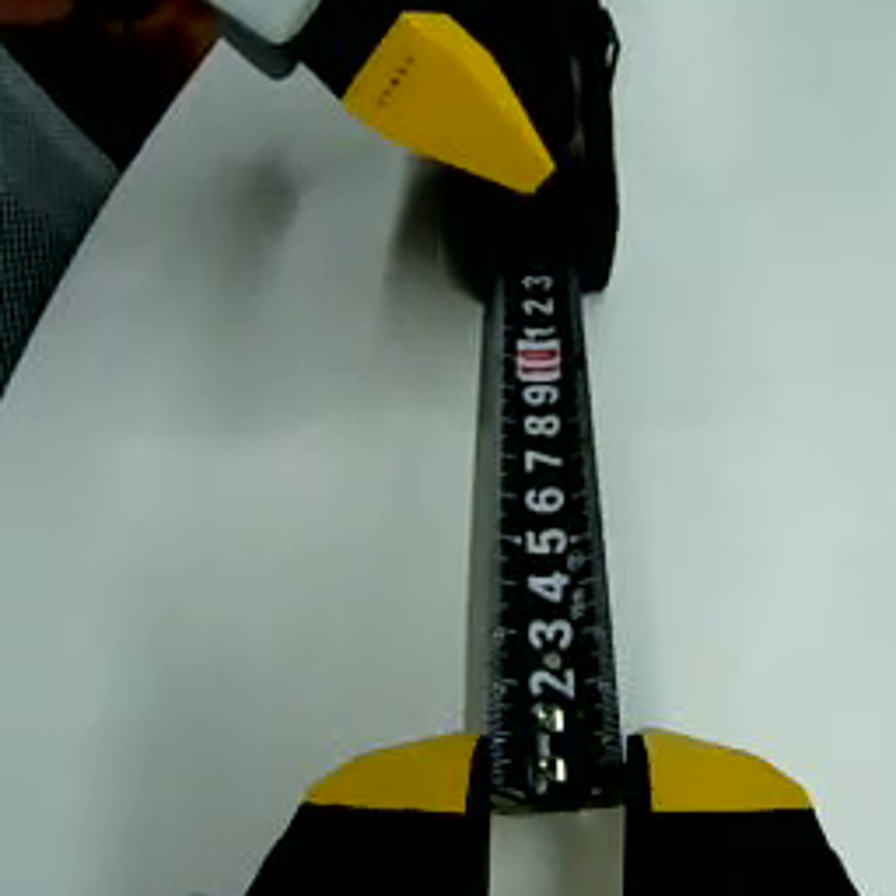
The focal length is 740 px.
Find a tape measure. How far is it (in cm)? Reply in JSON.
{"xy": [554, 684], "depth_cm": 11.7}
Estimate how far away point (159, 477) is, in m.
0.18
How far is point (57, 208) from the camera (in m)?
0.27
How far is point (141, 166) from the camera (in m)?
0.29
